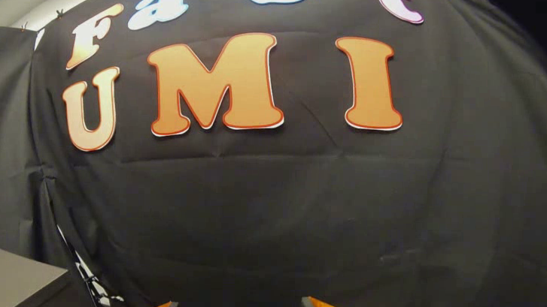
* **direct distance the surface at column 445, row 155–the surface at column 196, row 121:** 0.72 meters
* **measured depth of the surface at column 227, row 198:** 0.67 meters
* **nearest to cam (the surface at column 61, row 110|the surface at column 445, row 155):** The surface at column 445, row 155
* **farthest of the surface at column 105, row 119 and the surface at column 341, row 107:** The surface at column 105, row 119
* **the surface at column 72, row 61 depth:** 0.73 meters
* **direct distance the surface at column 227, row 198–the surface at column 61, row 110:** 0.88 meters
